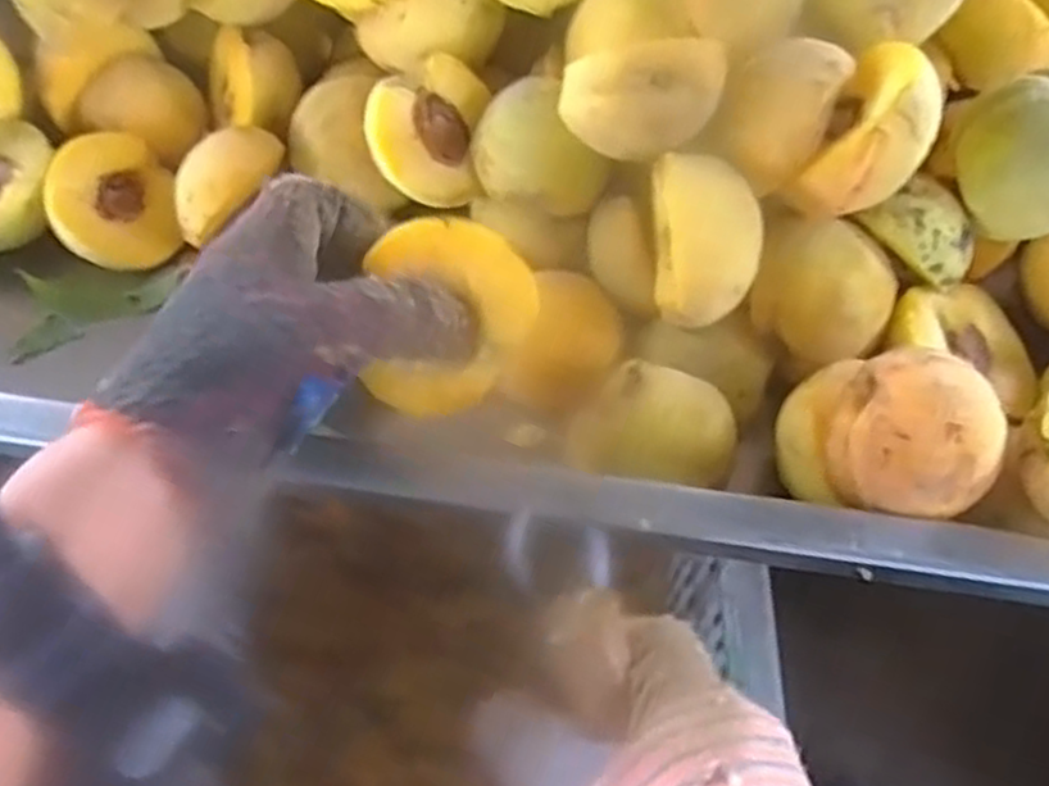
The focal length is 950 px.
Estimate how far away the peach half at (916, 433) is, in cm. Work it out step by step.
Edge pixels: (824, 434), (1008, 433)
Actual span ≈ 6.8 cm
Apparent span = sqrt((1008 - 824)^2 + (434 - 433)^2) = 184 px
Distance from the camera = focal length * actual span / apparent span = 950 * 6.8 / 184 = 35.1 cm
